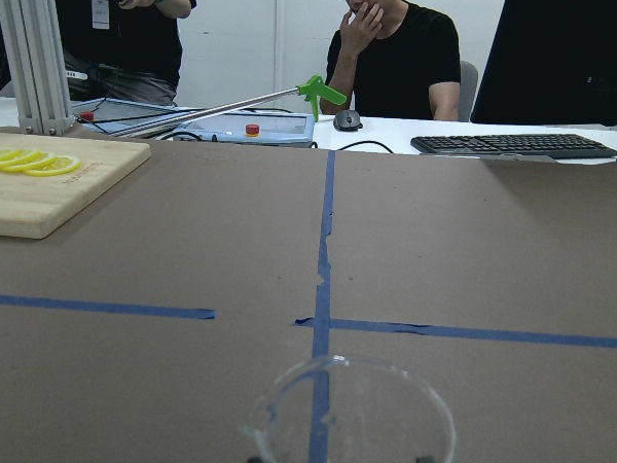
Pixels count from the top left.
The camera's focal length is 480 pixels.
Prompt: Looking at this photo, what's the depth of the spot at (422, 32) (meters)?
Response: The depth is 1.504 m.

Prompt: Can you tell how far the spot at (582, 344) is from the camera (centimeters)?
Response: It's roughly 31.3 cm from the lens.

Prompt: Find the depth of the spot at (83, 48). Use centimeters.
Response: I'd estimate 154.9 cm.

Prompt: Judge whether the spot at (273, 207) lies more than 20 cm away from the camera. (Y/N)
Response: Y

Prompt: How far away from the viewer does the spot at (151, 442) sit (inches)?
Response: Close to 9.0 in.

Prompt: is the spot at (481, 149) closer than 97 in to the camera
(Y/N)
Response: Y

